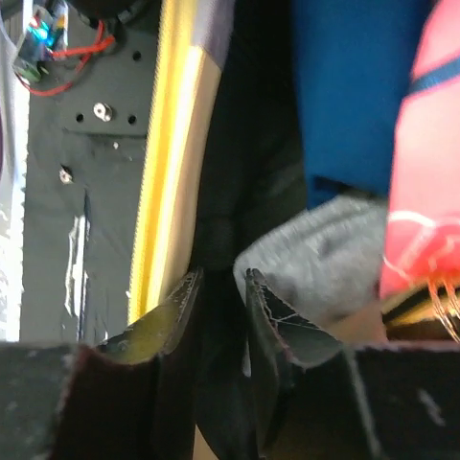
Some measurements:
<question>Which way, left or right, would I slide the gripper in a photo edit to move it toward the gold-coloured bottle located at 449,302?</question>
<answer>Right.</answer>
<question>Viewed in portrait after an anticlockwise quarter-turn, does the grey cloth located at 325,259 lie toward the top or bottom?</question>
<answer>Top.</answer>
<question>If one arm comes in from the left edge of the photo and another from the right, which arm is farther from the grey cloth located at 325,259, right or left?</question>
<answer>Left.</answer>
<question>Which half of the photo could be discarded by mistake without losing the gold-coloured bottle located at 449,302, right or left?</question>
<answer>Left.</answer>
